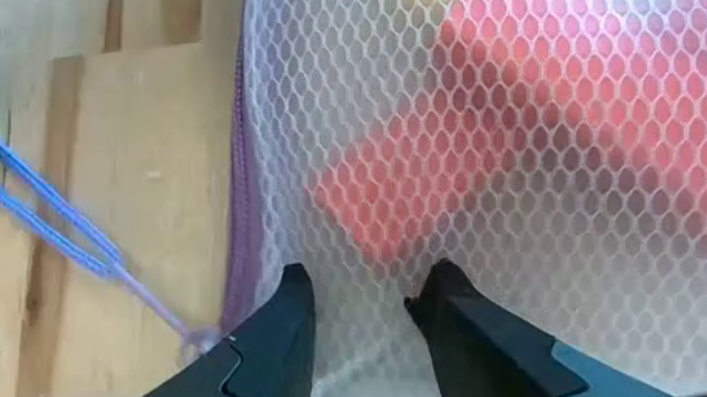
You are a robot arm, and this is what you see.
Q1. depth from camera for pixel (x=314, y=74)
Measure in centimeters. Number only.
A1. 11.7

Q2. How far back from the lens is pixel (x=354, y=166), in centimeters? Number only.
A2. 11.3

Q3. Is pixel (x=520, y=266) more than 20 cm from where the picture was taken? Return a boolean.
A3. False

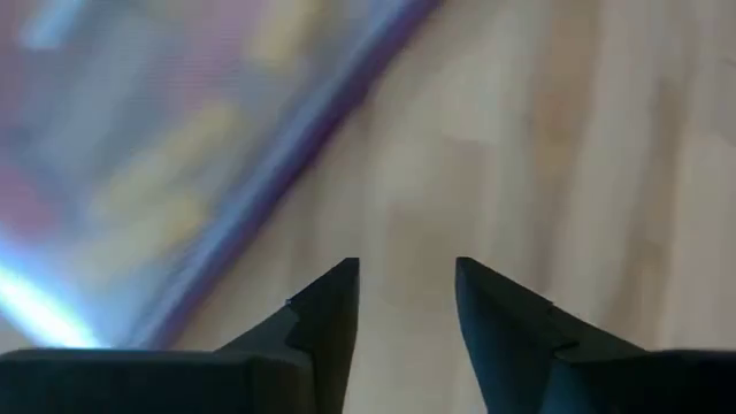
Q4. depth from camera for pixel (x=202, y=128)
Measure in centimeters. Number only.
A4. 17.8

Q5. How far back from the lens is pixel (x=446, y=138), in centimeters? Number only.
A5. 18.0

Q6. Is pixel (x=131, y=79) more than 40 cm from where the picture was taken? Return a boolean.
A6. False

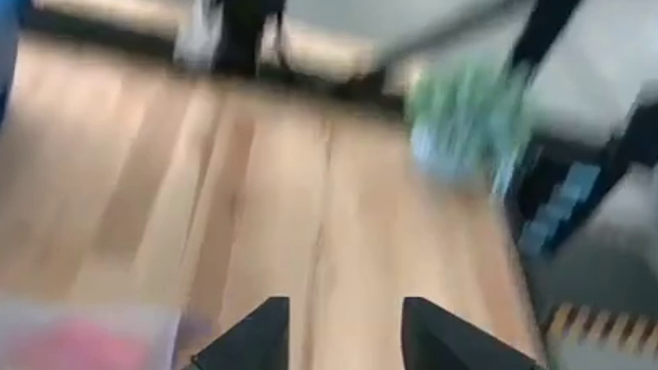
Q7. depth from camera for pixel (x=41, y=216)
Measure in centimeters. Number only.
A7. 47.6

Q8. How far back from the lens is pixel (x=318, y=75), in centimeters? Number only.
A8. 70.1

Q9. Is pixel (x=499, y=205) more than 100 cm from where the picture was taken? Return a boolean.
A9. False

